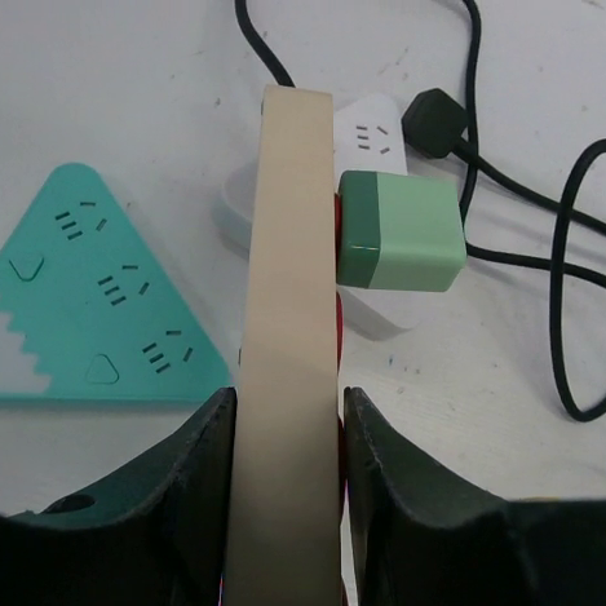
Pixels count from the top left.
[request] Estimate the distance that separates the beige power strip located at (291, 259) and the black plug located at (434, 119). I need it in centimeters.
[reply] 20.1
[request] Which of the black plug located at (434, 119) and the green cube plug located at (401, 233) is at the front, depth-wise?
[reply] green cube plug
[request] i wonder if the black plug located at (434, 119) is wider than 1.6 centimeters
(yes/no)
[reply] yes
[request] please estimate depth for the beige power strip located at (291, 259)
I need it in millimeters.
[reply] 159
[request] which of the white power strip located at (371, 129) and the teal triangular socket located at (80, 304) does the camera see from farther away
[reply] white power strip
